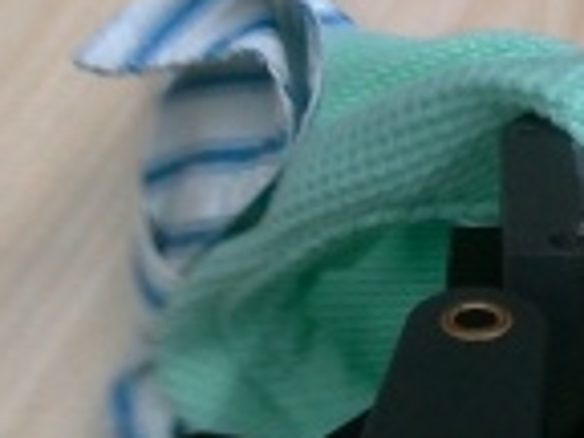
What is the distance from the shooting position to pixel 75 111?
220mm

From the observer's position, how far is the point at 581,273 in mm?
73

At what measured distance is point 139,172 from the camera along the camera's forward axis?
8.29 inches

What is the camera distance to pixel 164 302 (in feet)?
0.631

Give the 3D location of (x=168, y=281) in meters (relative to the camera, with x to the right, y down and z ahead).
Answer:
(-0.024, 0.012, 0.194)

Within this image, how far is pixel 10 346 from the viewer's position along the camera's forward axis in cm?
19.8

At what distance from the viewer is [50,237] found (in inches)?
8.14

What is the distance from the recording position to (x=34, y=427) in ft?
0.624

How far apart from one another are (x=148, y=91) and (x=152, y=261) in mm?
45

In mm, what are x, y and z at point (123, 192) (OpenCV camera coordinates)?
(-36, -6, 209)

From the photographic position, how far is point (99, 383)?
0.629 feet
